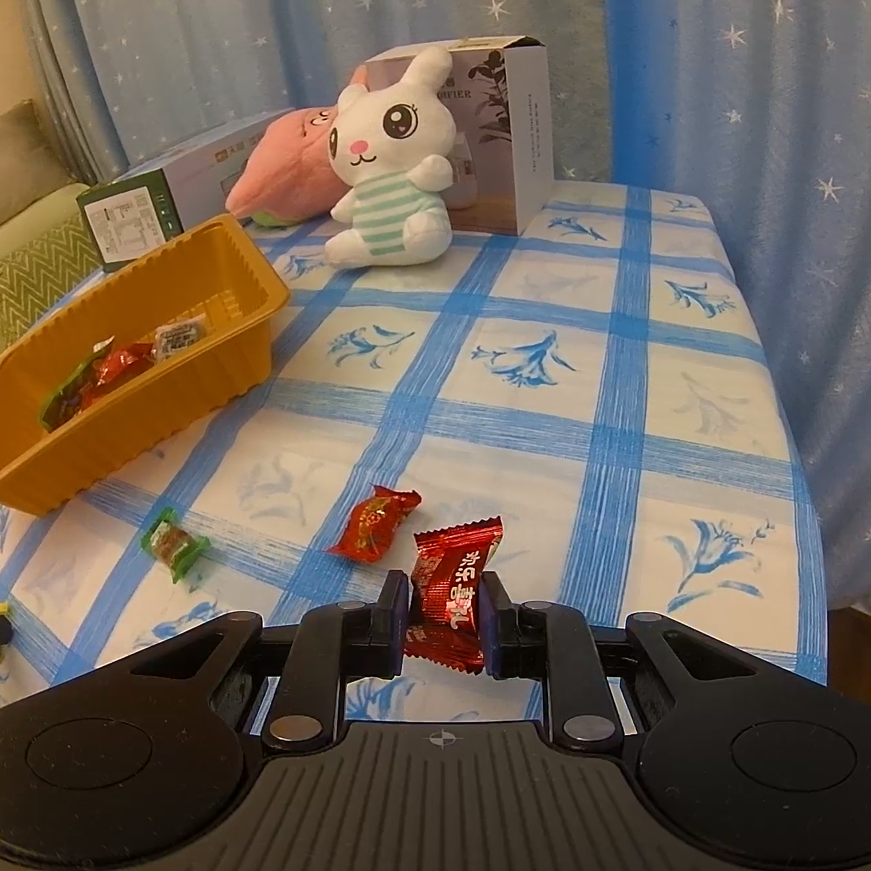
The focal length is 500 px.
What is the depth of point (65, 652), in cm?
21.2
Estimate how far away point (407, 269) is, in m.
0.402
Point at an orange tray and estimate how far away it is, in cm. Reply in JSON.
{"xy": [210, 270], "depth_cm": 40.0}
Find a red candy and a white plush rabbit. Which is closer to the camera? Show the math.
Red candy: pixel (374, 521), depth ≈ 22.7 cm
White plush rabbit: pixel (392, 137), depth ≈ 32.2 cm
Depths: 22.7 < 32.2
Answer: red candy
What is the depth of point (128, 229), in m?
0.484
